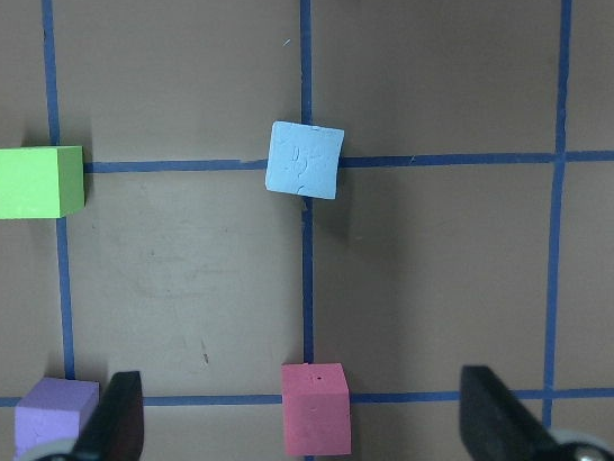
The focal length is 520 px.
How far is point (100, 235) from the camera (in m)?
0.510
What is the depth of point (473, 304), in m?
0.512
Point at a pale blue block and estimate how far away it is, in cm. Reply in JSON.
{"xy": [303, 163], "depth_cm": 44.0}
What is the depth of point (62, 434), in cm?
47.3
